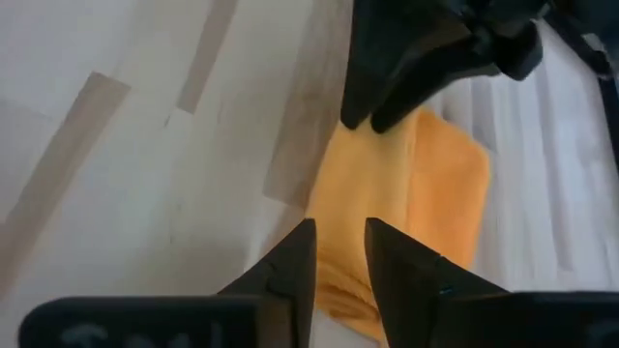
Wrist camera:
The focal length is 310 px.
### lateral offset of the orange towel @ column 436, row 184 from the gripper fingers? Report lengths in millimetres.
right: 82

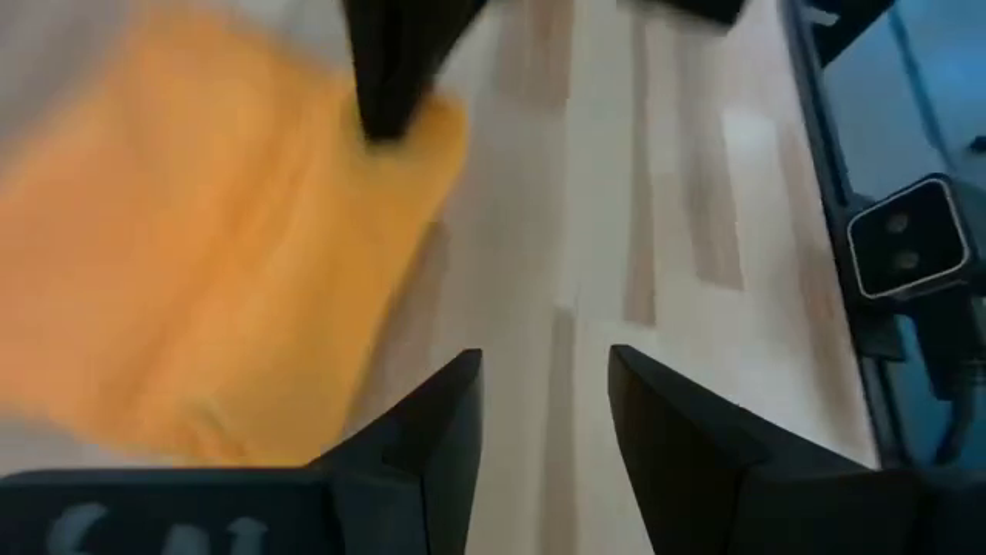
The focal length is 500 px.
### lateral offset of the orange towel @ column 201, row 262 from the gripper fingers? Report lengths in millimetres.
left: 108

